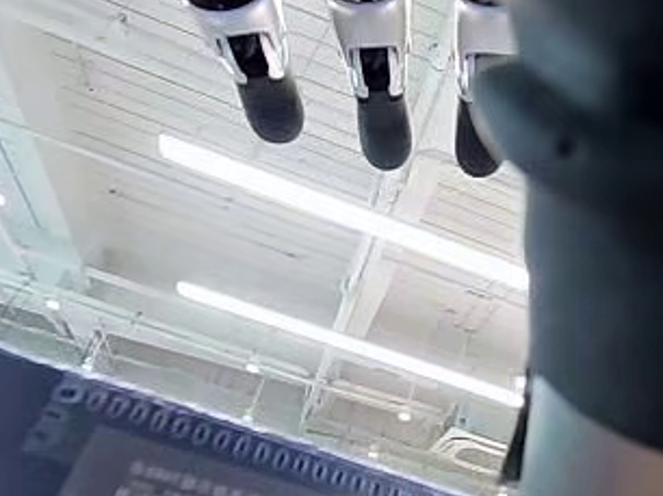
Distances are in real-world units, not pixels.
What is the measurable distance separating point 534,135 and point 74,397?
4.00 inches

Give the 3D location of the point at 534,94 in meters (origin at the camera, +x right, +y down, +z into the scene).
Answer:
(0.016, -0.012, 0.050)

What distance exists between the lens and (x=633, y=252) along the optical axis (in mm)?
50

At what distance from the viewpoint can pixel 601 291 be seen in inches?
2.37

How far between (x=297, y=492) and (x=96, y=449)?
35 millimetres

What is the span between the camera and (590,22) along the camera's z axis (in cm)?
4.7

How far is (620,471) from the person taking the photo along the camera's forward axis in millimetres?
72

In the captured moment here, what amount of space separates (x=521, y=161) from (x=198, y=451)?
8.9 centimetres

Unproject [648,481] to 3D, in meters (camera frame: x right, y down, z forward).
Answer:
(0.037, 0.027, 0.070)

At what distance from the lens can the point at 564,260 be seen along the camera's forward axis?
60 mm

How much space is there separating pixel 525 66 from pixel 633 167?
0.042 ft

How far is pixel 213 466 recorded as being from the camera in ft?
0.395

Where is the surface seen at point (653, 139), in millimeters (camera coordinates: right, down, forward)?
(24, -8, 46)

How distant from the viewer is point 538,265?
6.9 centimetres

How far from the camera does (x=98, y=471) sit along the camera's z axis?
11.8cm

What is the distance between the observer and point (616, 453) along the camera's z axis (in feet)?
0.232
